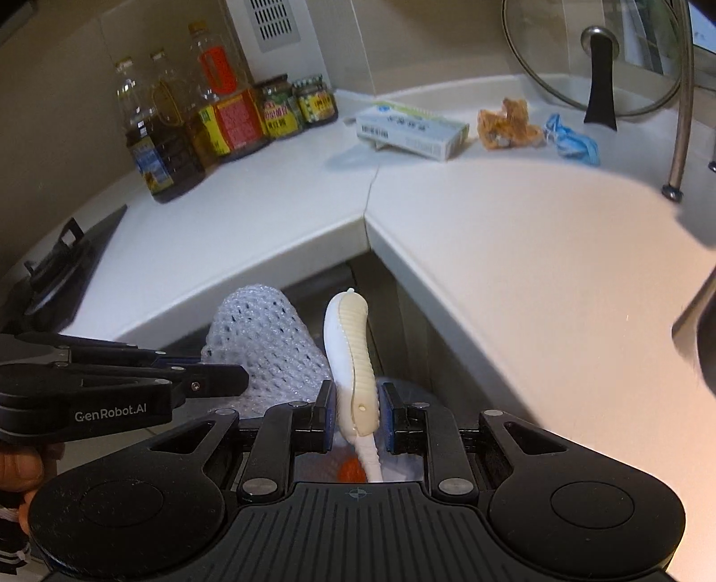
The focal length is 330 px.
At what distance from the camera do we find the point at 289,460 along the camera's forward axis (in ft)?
0.22

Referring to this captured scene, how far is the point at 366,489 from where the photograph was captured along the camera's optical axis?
5.7cm

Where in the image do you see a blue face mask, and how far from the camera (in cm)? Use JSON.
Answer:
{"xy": [571, 141], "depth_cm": 28.9}

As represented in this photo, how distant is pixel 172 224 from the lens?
421 mm

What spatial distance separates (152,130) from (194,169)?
0.366 ft

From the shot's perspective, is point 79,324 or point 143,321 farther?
point 79,324

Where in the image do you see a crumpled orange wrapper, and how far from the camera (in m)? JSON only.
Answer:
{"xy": [508, 123], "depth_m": 0.316}

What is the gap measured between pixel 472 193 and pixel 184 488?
0.31m

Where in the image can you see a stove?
[58,264]

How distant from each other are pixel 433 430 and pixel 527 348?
4.52 inches

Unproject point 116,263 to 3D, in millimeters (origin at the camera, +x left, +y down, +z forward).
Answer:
(346, -70, 397)

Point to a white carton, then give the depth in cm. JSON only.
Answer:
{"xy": [410, 128], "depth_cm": 34.3}

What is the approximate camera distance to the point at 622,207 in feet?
0.74

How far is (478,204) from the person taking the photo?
0.27 m

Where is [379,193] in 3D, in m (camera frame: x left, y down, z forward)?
(-0.027, -0.118, 0.318)

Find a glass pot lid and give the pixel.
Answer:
(595, 58)

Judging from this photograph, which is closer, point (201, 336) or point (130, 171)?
point (201, 336)

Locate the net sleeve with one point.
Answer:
(264, 345)

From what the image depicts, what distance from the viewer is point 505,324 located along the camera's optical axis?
181 millimetres

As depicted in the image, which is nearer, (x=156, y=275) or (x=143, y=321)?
(x=143, y=321)

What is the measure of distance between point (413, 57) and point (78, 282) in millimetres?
630

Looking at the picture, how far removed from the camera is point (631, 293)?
16.8 cm

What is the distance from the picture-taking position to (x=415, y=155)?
14.49 inches
